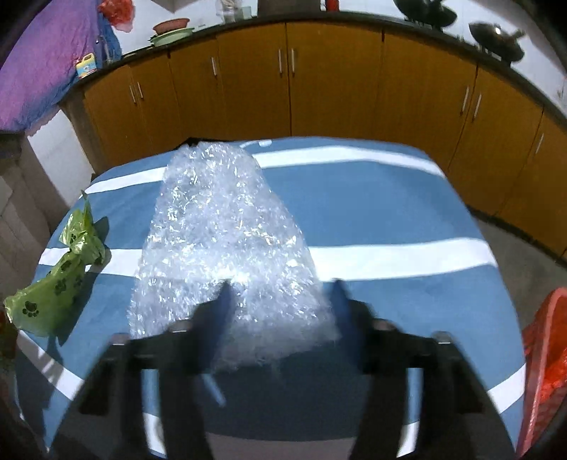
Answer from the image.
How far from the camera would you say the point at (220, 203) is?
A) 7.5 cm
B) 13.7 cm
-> B
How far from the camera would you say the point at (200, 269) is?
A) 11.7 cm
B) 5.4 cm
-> A
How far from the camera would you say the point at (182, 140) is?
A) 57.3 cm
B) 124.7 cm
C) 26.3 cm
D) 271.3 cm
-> B
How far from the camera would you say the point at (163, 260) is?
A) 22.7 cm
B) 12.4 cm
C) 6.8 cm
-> B
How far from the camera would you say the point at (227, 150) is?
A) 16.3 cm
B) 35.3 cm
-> A
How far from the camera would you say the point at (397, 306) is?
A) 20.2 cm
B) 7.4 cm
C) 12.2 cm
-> C
